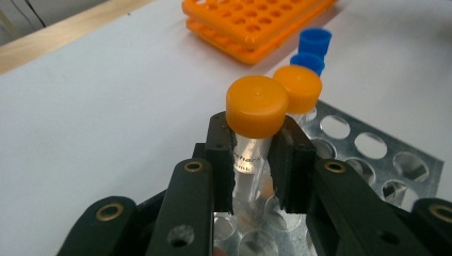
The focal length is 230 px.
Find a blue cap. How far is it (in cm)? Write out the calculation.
Location: (306, 60)
Edges: (293, 55), (323, 68)
Size in pixels = √((323 - 293)² + (68 - 55)²) = 33 px
Actual size ≈ 1.3 cm
Depth = focal length × actual size / size in pixels = 230 × 1.3 / 33 = 9.1 cm
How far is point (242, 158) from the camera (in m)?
0.09
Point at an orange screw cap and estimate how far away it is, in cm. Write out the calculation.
Location: (256, 96)
Edges: (256, 76), (256, 138)
Size in pixels = 138 - 76 = 62 px
Actual size ≈ 2.1 cm
Depth = focal length × actual size / size in pixels = 230 × 2.1 / 62 = 7.8 cm
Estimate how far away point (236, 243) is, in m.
0.09
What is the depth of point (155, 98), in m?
0.27
